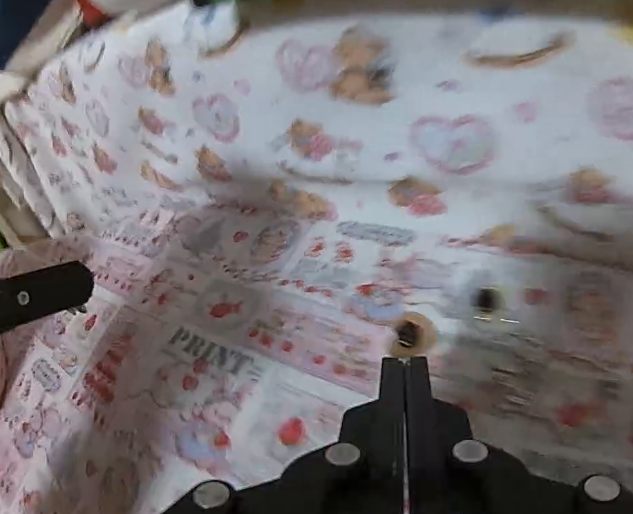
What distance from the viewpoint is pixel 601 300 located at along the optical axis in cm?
15.9

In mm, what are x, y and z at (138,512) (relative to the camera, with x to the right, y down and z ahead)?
(-86, 112, 153)

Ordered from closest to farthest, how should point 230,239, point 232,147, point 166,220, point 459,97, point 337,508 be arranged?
point 337,508
point 459,97
point 232,147
point 230,239
point 166,220

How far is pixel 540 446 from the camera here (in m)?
0.129

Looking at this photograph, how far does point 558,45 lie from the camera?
113 mm

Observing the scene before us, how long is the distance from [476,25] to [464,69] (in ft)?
0.062

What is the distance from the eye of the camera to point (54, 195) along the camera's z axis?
0.418m

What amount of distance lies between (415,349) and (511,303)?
0.048m

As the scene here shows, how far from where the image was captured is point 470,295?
0.185m

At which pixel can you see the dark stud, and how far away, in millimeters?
(484, 299), 181 millimeters

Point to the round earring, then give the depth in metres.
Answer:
(410,333), 0.181 metres

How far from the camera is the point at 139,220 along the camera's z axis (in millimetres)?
324

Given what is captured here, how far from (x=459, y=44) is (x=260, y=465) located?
0.179m

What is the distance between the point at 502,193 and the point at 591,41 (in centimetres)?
8.3

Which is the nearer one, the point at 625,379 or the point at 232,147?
the point at 625,379

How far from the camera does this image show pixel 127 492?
0.162 m

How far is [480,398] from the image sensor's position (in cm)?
15.1

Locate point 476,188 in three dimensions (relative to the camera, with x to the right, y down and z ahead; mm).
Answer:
(72, -31, 180)

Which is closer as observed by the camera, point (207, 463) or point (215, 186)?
point (207, 463)
